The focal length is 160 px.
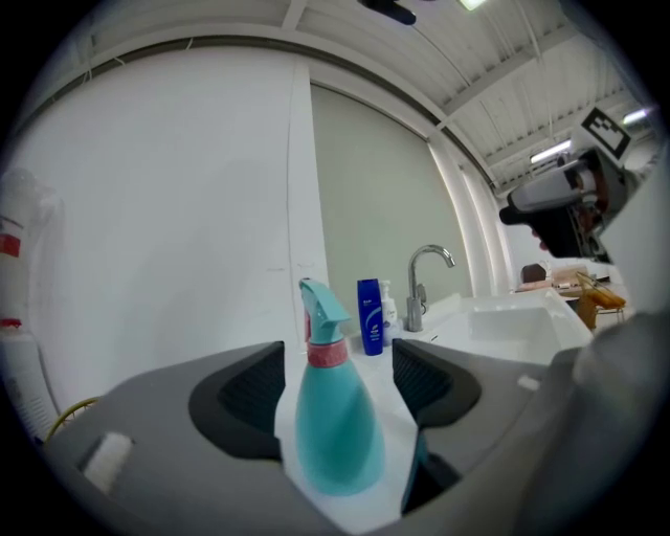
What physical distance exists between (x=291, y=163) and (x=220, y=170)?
200mm

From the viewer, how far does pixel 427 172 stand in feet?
3.856

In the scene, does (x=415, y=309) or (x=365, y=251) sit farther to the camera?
(x=365, y=251)

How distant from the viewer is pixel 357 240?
25.43 inches

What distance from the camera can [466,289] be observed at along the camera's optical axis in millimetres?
1089

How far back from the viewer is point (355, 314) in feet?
1.871

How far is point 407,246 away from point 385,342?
585 millimetres

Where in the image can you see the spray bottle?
(335,419)

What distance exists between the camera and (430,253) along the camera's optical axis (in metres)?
0.896

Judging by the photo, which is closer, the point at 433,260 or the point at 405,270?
the point at 405,270

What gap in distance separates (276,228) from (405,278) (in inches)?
24.90

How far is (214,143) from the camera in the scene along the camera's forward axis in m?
0.308

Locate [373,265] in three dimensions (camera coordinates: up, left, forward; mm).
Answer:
(6, -150, 660)

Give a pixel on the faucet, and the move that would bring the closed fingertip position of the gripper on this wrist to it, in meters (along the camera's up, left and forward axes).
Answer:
(415,314), offset (-0.096, -0.232, 0.342)

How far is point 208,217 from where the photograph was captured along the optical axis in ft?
0.948

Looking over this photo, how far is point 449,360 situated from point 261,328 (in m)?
0.339

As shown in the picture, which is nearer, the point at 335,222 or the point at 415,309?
the point at 415,309

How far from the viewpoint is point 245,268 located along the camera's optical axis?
0.312 metres

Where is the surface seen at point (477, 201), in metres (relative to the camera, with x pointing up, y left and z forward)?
(0.983, -2.102, 1.809)
